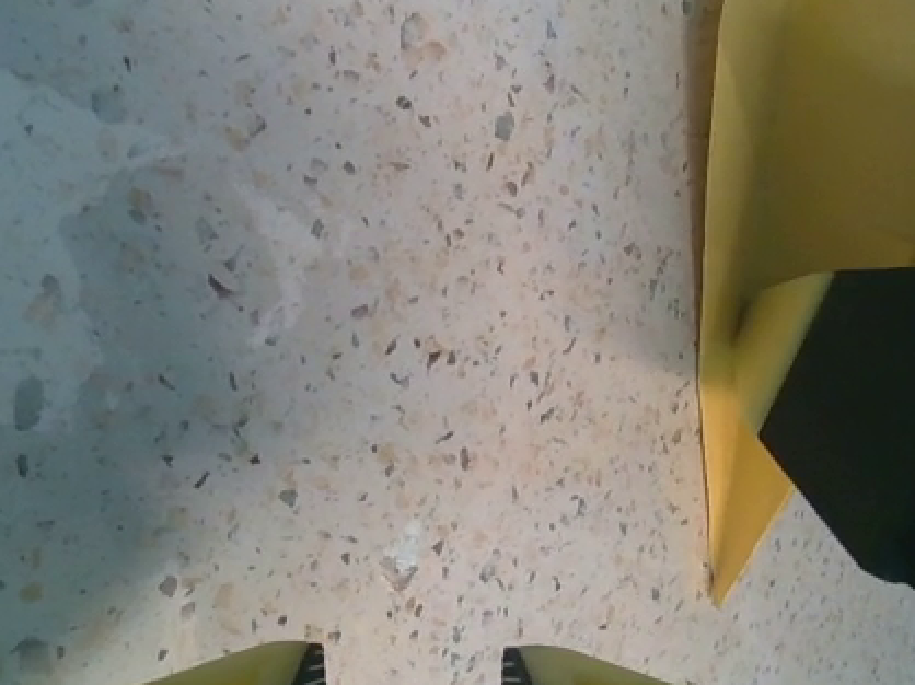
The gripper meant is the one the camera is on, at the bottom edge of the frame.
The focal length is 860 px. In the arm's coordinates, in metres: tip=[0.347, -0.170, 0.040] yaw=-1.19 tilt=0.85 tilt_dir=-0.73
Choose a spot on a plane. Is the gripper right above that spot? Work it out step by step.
Plane: at (863, 90)
Where the gripper would land: (254, 604)
Offset right in the picture: about 0.145 m
Offset up in the picture: about 0.082 m
Picture right, in the arm's axes = (cos(yaw), sin(yaw)) = (cos(-1.19), sin(-1.19)) = (0.372, -0.928)
Picture up, in the arm's axes = (-sin(yaw), cos(yaw)) = (0.928, 0.372)
Move = offset right * picture right + offset up * picture up = 0.145 * (0.372, -0.928) + 0.082 * (0.928, 0.372) = (0.130, -0.104) m
Target = tip + move = (0.347, -0.170) + (0.130, -0.104) = (0.477, -0.274) m
Length of the move = sqrt(0.130^2 + (-0.104)^2) = 0.166 m
Lined up (within 0.02 m)? 0.166 >= 0.02, so no
